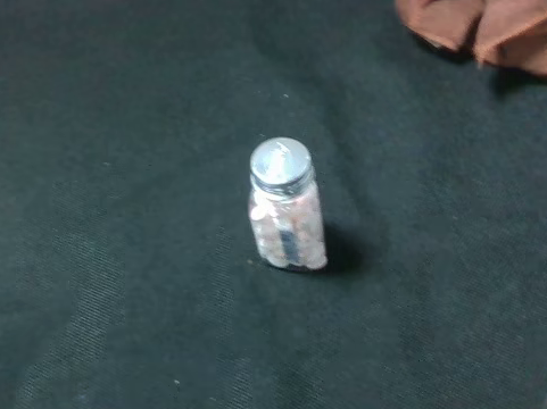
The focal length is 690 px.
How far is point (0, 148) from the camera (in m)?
0.51
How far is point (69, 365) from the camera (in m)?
0.41
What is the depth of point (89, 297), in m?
0.43
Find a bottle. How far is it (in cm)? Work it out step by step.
Location: (286, 217)
Edges: (249, 210), (319, 200)
Apparent size = sqrt((319 - 249)**2 + (210 - 200)**2) = 71 px
True size ~ 4.0 cm
Depth = focal length * true size / apparent size = 690 * 4.0 / 71 = 38.9 cm
